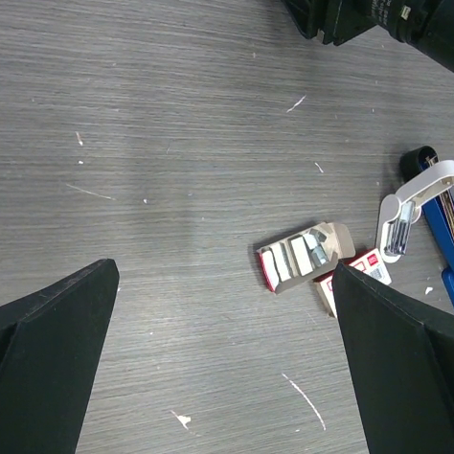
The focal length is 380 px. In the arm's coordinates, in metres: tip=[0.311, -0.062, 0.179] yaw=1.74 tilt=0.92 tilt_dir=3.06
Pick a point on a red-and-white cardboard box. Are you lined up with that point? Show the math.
Red-and-white cardboard box: at (370, 262)
Going straight down, the gripper lands at: (161, 245)
Error right in the image ≈ 0.192 m
Error up in the image ≈ -0.017 m
Image right, in the arm's axes = (cos(yaw), sin(yaw)) = (cos(1.74), sin(1.74)) = (-0.168, 0.986)
Image up, in the arm's axes = (-sin(yaw), cos(yaw)) = (-0.986, -0.168)
Move = error right · image right + error up · image up = 0.192 · (-0.168, 0.986) + (-0.017) · (-0.986, -0.168) = (-0.015, 0.192) m
Target = tip + move = (0.311, -0.062) + (-0.015, 0.192) = (0.296, 0.130) m
Length of the move = √((-0.015)² + 0.192²) = 0.193 m
Lined up (within 0.02 m)? 0.193 ≥ 0.02, so no
